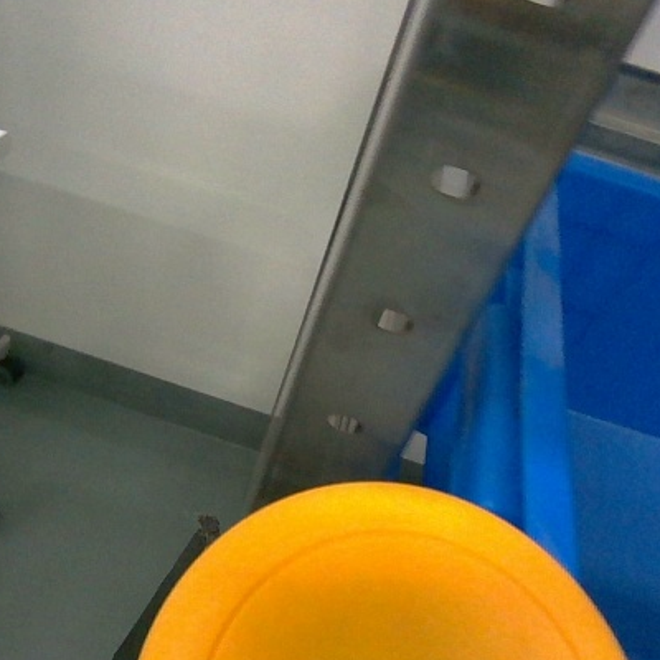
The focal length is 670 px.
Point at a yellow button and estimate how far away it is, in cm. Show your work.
Pixel: (383, 637)
Opposite edges: (149, 632), (611, 632)
Span in pixels = 611 - 149 = 462 px
Physical span ≈ 5.2 cm
Depth = focal length * physical span / span in pixels = 670 * 5.2 / 462 = 7.5 cm
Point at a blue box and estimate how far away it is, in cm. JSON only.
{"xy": [639, 357], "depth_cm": 39.1}
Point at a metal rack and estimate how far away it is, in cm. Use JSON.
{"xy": [424, 240], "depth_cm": 19.2}
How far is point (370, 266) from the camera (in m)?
0.201
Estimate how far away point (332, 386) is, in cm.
23.4
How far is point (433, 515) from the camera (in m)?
0.081
